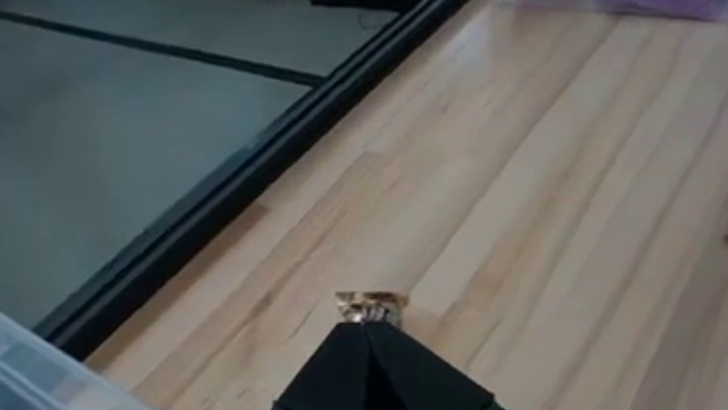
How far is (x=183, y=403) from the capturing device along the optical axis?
0.300 metres

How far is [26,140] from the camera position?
7.377 feet

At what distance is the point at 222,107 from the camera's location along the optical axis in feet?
7.222

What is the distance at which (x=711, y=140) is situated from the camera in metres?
0.394

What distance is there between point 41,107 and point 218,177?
236.3 cm

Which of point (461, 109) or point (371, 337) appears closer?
point (371, 337)

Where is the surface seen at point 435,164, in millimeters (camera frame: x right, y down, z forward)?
(45, -26, 415)

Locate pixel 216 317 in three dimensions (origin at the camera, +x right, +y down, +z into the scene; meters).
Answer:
(-0.082, 0.063, 0.341)

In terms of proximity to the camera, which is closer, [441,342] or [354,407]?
[354,407]

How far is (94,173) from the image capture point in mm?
2009

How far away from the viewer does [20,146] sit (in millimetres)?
2219

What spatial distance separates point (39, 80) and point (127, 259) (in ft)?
8.642

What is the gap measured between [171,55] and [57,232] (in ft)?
3.456

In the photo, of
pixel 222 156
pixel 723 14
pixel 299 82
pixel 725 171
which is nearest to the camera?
pixel 725 171

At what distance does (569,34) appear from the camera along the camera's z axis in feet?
1.681

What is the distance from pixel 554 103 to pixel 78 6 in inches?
131.31

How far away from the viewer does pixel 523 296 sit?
0.325 metres

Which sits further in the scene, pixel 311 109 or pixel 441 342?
pixel 311 109

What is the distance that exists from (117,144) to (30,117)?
21.27 inches

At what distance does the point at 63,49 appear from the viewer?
9.244ft

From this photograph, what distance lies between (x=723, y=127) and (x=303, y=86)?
1898 mm

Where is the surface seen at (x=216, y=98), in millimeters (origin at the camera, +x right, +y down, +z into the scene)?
(-537, -384, 2254)

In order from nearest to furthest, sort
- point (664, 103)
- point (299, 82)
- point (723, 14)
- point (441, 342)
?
point (441, 342), point (664, 103), point (723, 14), point (299, 82)
